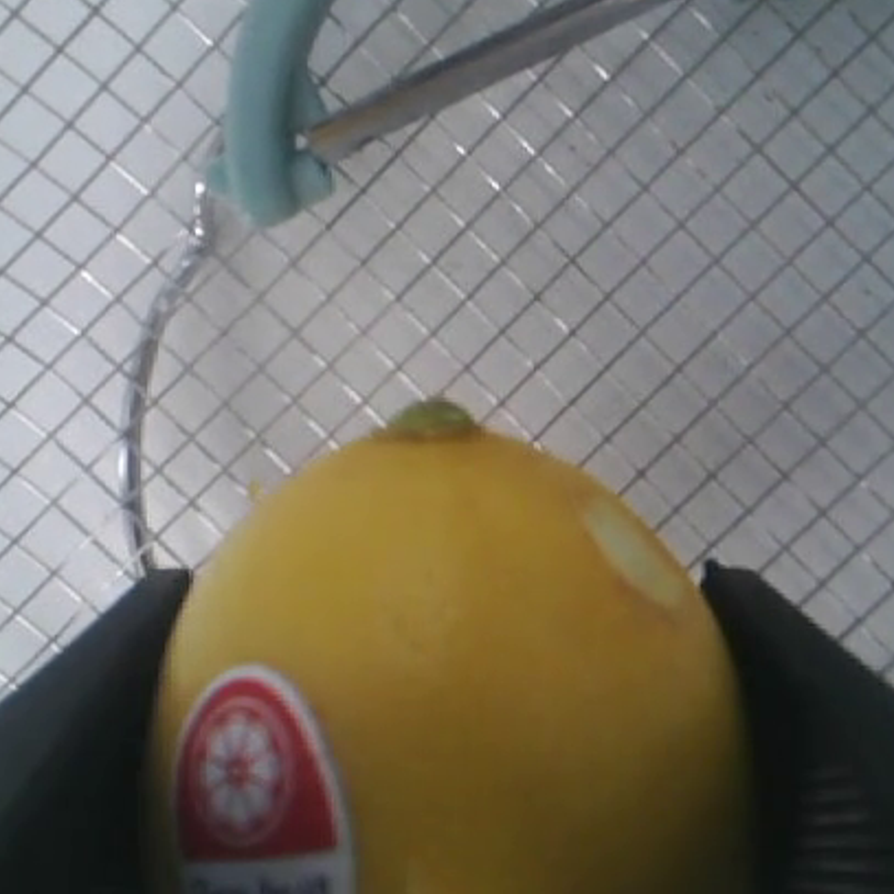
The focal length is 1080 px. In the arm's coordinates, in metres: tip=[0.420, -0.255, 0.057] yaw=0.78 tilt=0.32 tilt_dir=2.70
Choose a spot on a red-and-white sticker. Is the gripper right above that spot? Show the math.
Red-and-white sticker: at (258, 789)
Spot straight below the gripper: (451, 645)
Offset right in the picture ≈ -0.013 m
Offset up in the picture ≈ -0.001 m
Picture right, in the arm's axes = (cos(yaw), sin(yaw)) = (cos(0.78), sin(0.78)) = (0.711, 0.703)
Picture up, in the arm's axes = (-sin(yaw), cos(yaw)) = (-0.703, 0.711)
Move = offset right * picture right + offset up * picture up = -0.013 * (0.711, 0.703) + (-0.001) * (-0.703, 0.711) = (-0.009, -0.010) m
Target = tip + move = (0.420, -0.255) + (-0.009, -0.010) = (0.411, -0.265) m
Length of the move = sqrt((-0.009)^2 + (-0.010)^2) = 0.013 m
Lined up (within 0.02 m)? 0.013 < 0.02, so yes
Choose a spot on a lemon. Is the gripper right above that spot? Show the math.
Lemon: at (451, 649)
Spot straight below the gripper: (451, 645)
Offset right in the picture ≈ 0.003 m
Offset up in the picture ≈ 0.010 m
Picture right, in the arm's axes = (cos(yaw), sin(yaw)) = (cos(0.78), sin(0.78)) = (0.711, 0.703)
Picture up, in the arm's axes = (-sin(yaw), cos(yaw)) = (-0.703, 0.711)
Move = offset right * picture right + offset up * picture up = 0.003 * (0.711, 0.703) + 0.010 * (-0.703, 0.711) = (-0.005, 0.009) m
Target = tip + move = (0.420, -0.255) + (-0.005, 0.009) = (0.415, -0.246) m
Length of the move = sqrt((-0.005)^2 + 0.009^2) = 0.010 m
Lined up (within 0.02 m)? 0.010 < 0.02, so yes
